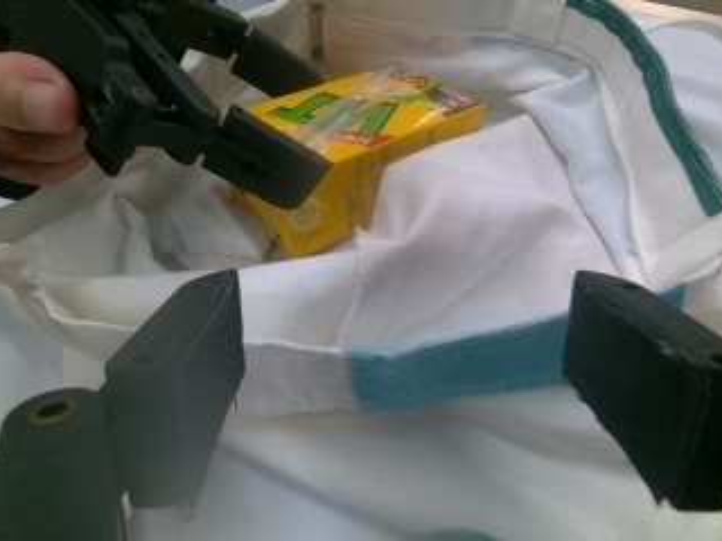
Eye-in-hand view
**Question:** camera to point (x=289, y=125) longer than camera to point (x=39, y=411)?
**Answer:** yep

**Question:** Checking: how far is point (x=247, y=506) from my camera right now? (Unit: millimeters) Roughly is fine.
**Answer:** The depth is 154 millimetres.

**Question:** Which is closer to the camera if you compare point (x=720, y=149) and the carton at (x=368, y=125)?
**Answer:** The carton at (x=368, y=125), by the look of it.

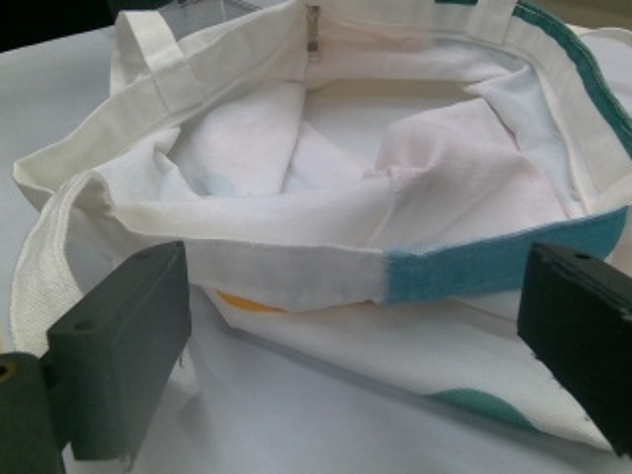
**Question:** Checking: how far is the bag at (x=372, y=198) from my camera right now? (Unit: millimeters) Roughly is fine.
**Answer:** The depth is 150 millimetres.

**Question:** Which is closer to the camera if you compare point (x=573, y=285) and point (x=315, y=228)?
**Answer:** Point (x=573, y=285), by the look of it.

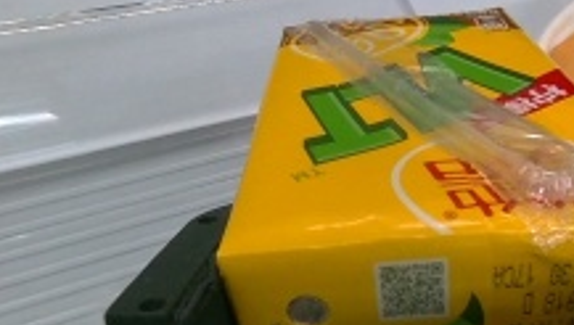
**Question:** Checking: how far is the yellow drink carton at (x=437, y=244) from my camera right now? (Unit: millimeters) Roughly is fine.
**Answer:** The depth is 72 millimetres.

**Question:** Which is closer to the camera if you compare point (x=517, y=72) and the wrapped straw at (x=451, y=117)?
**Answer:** The wrapped straw at (x=451, y=117), by the look of it.

